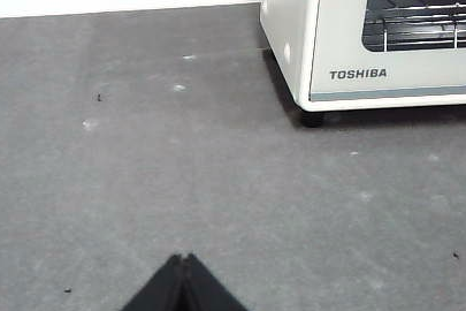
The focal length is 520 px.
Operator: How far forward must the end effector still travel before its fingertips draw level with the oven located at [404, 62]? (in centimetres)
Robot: Approx. 27.6 cm
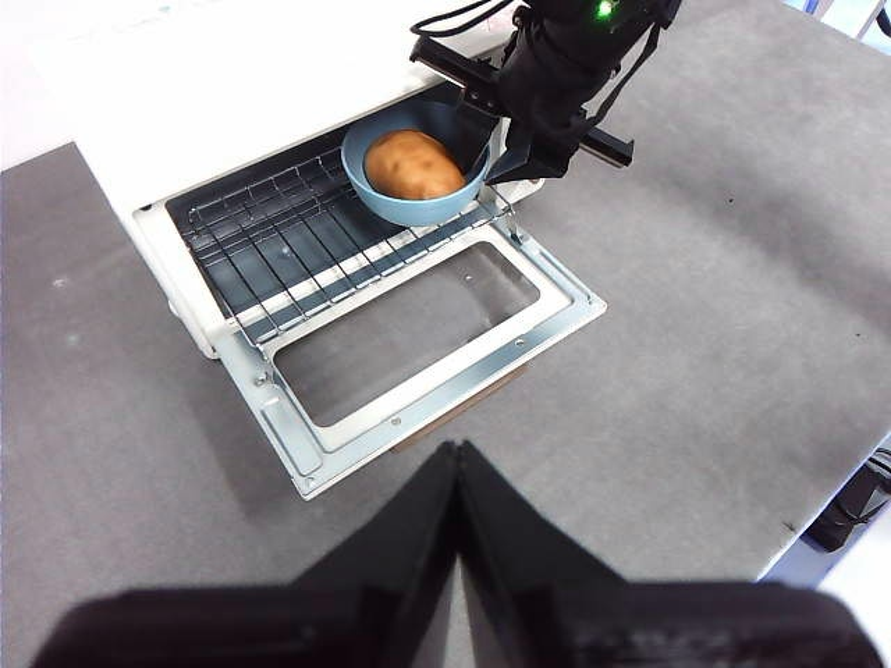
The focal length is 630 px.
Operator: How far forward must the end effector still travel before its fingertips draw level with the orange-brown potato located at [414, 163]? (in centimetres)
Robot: Approx. 42.5 cm
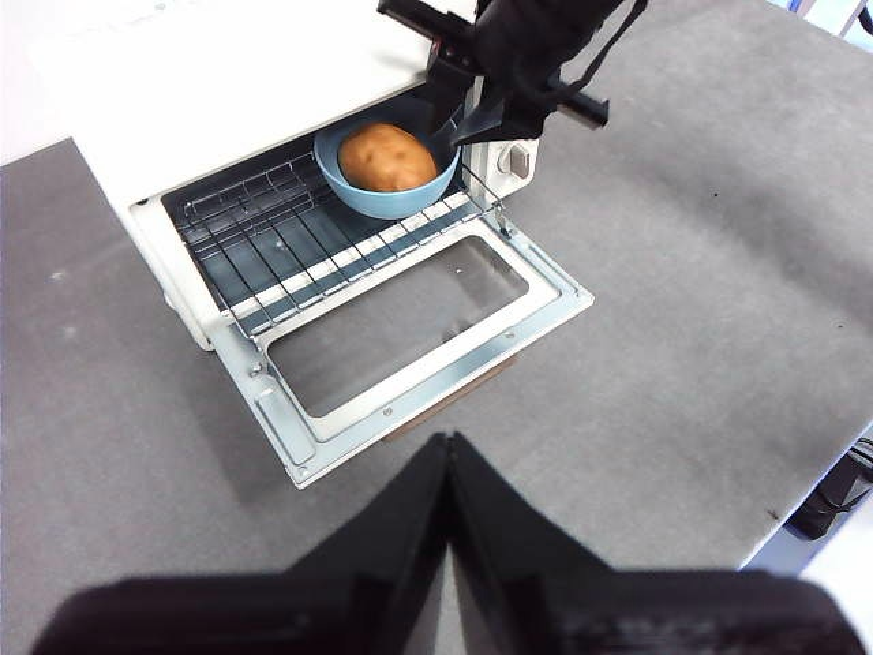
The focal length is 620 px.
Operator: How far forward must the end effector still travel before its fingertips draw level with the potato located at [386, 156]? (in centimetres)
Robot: Approx. 42.8 cm
